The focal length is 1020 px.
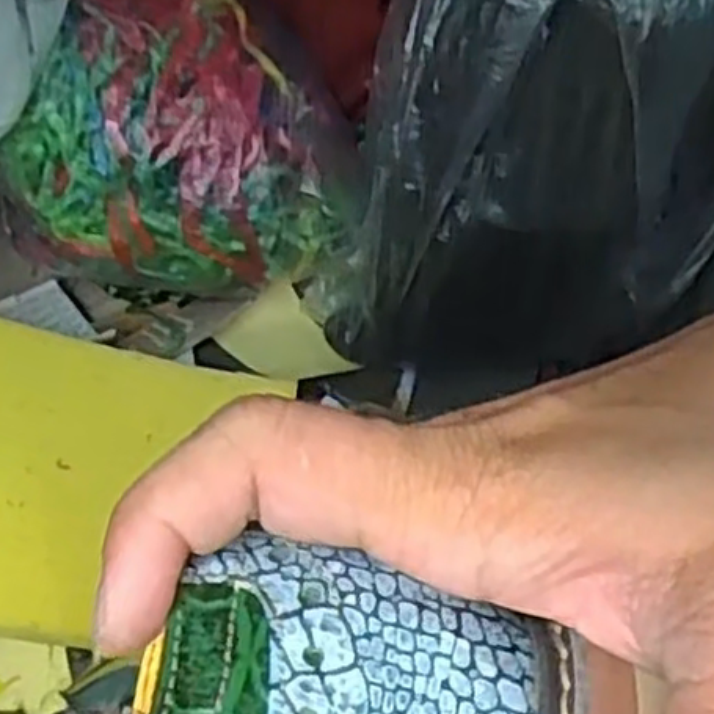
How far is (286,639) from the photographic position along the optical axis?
0.16 meters

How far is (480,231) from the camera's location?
0.75 metres

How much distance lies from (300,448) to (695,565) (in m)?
0.06

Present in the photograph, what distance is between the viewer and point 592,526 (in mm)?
160

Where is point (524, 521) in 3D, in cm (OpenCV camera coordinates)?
(2.7, 2.6, 16.3)

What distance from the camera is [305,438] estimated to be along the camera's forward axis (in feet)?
0.54

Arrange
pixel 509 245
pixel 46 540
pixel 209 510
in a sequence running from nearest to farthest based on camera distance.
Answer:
1. pixel 209 510
2. pixel 46 540
3. pixel 509 245

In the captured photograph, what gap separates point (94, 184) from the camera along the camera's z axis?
2.432ft

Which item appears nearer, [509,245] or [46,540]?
[46,540]

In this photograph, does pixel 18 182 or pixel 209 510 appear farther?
pixel 18 182

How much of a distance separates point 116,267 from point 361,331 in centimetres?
19.8

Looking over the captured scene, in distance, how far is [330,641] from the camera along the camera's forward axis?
164 mm

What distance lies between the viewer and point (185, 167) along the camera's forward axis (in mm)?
746

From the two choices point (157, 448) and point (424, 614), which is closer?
point (424, 614)

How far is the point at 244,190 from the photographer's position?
0.76m

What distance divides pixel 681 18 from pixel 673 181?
0.481 ft

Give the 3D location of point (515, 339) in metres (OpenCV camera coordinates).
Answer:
(0.129, -0.014, 0.832)

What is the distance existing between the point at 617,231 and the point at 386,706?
25.71 inches

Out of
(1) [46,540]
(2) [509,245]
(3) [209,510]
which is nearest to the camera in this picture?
(3) [209,510]

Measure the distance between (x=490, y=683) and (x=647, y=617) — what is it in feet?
0.09

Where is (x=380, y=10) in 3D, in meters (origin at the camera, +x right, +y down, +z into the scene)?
(0.019, -0.277, 0.828)

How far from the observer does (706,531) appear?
155 millimetres

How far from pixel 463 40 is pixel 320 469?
1.832ft
